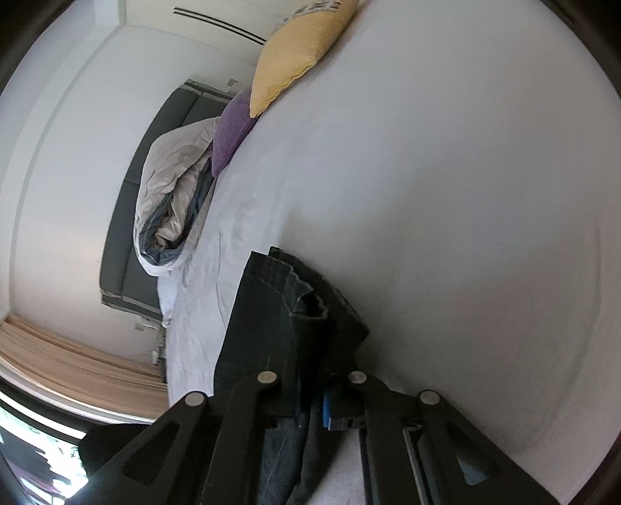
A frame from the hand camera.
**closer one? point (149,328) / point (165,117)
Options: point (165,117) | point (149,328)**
point (165,117)

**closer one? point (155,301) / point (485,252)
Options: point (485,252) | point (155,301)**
point (485,252)

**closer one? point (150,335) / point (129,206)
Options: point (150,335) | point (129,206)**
point (129,206)

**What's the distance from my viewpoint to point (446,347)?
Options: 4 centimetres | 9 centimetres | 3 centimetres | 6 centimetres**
9 centimetres

